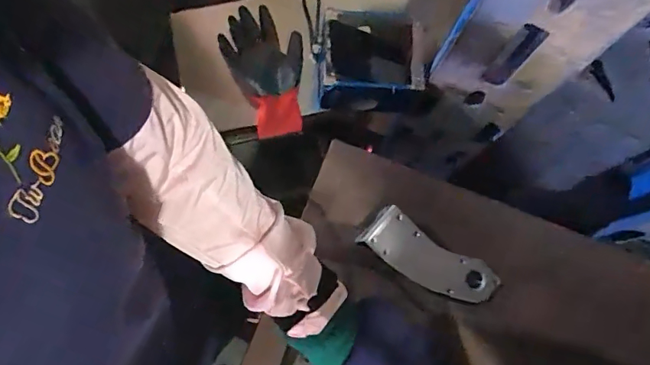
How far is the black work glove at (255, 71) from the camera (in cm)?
76.8
